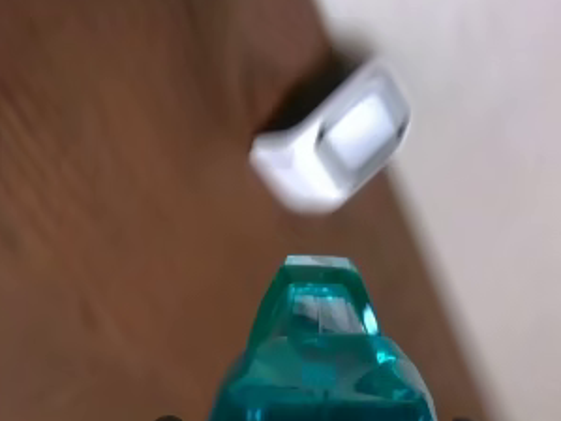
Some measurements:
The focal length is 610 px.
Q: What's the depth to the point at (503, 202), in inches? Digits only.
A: 25.6
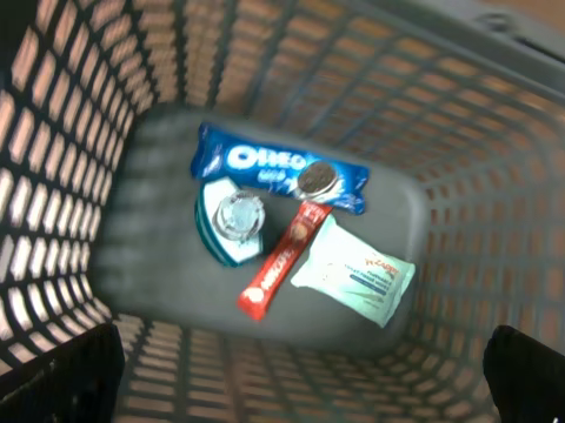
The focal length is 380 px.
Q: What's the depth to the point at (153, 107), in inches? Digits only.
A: 16.0
